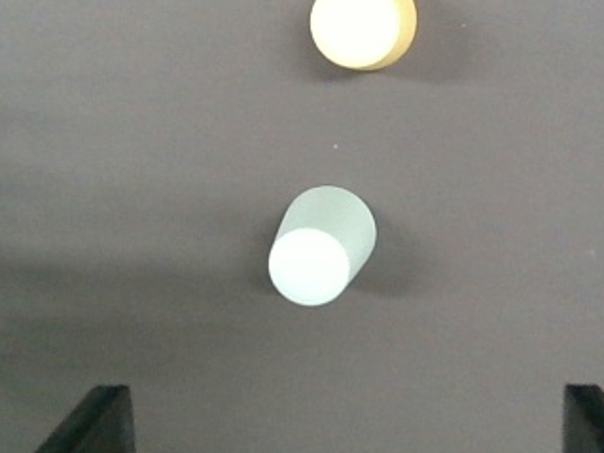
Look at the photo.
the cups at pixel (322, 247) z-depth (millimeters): 497
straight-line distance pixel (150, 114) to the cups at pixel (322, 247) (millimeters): 192
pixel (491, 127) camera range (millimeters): 546
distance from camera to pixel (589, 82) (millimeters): 524
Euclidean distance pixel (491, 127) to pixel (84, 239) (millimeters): 344
